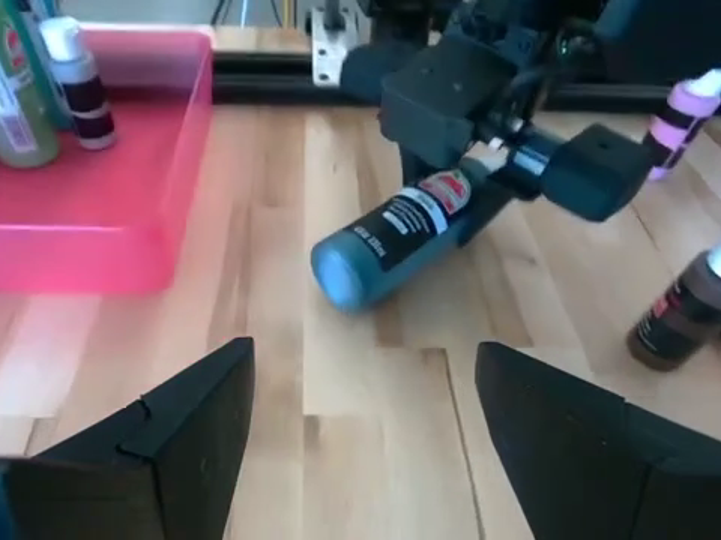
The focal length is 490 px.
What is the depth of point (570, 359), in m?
0.30
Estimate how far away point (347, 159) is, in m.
0.42
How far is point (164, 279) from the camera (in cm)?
31.8
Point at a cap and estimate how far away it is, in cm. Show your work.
Location: (59, 29)
Edge pixels: (45, 45), (80, 33)
Size in the image = sqrt((80 - 45)^2 + (45 - 33)^2) = 37 px
Actual size: about 2.7 cm
Depth = focal length * actual size / size in the image = 490 * 2.7 / 37 = 35.8 cm
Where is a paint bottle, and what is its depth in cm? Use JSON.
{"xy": [72, 60], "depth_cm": 36.3}
